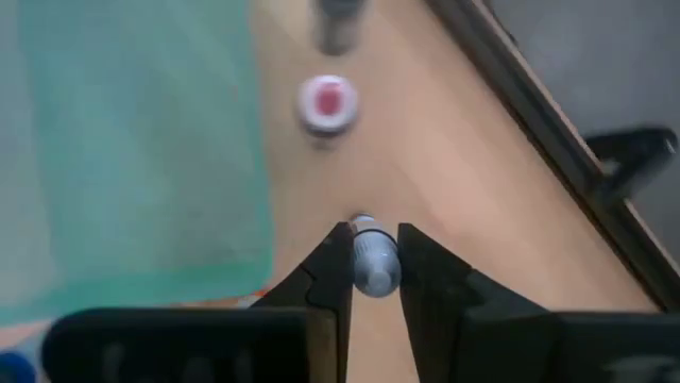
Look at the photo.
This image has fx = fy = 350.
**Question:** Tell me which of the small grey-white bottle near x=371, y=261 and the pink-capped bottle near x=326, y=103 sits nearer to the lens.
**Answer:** The small grey-white bottle

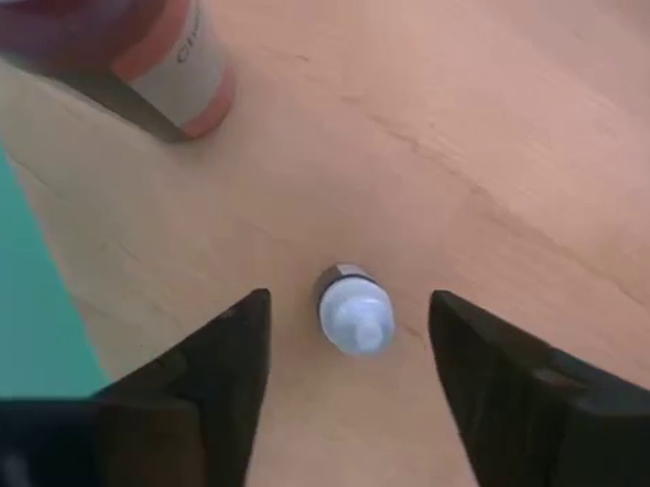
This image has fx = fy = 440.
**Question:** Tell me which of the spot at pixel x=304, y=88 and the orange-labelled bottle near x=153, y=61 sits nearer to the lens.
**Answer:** The orange-labelled bottle near x=153, y=61

